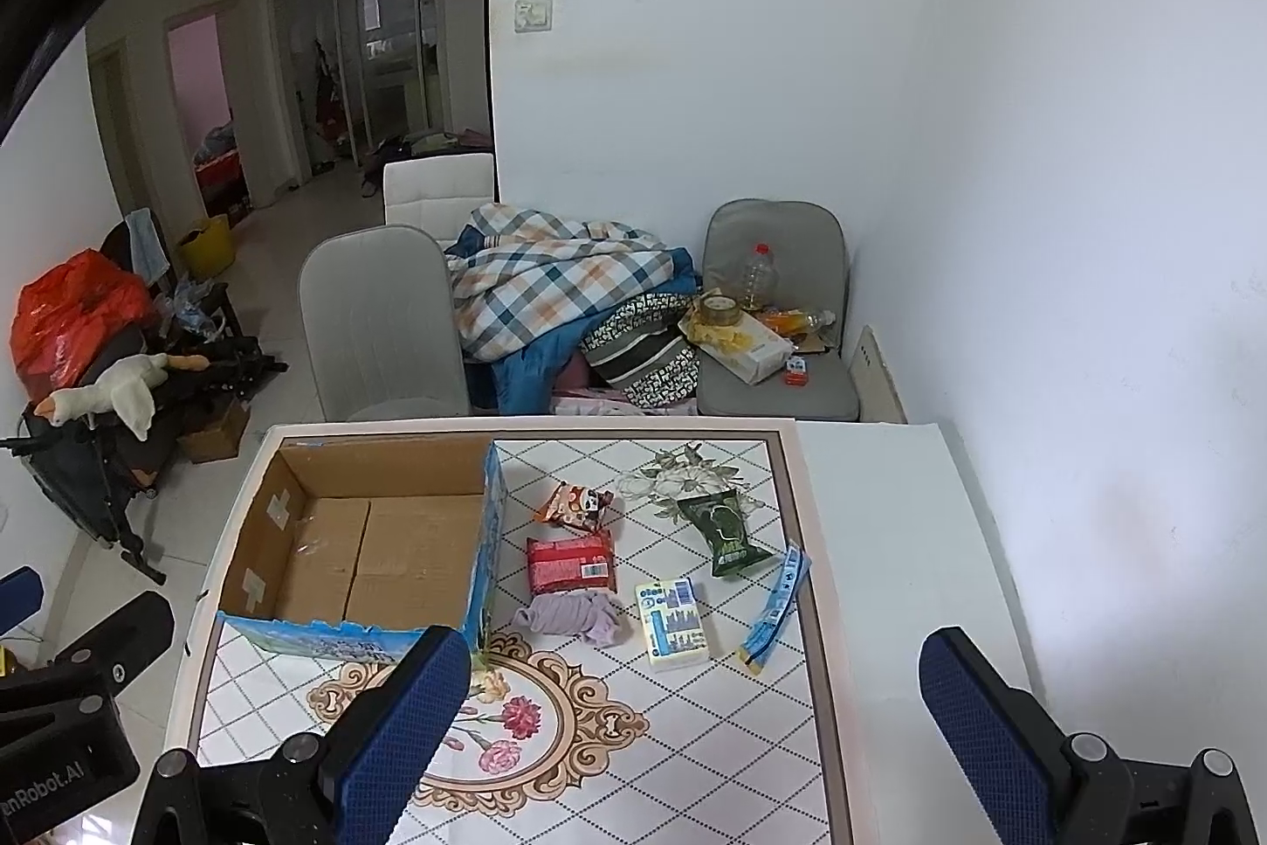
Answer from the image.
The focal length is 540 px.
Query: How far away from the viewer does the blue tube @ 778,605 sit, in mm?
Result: 606mm
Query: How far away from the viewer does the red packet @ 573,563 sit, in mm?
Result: 617mm
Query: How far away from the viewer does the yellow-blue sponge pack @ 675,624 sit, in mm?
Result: 557mm
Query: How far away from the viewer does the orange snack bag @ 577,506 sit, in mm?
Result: 643mm
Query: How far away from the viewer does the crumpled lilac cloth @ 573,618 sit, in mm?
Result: 590mm
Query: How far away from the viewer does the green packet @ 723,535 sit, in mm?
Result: 631mm
